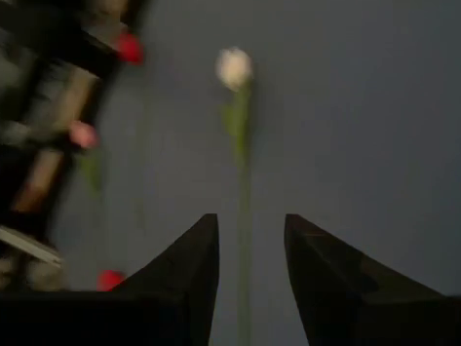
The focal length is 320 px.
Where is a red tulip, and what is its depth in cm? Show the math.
Location: (129, 47)
Edges: (129, 33), (129, 61)
Apparent size = 61 - 33 = 28 px
Physical size: about 4.8 cm
Distance = focal length * physical size / apparent size = 320 * 4.8 / 28 = 54.9 cm
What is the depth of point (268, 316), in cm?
29.0
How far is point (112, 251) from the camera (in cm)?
48.5
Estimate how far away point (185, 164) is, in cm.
41.2
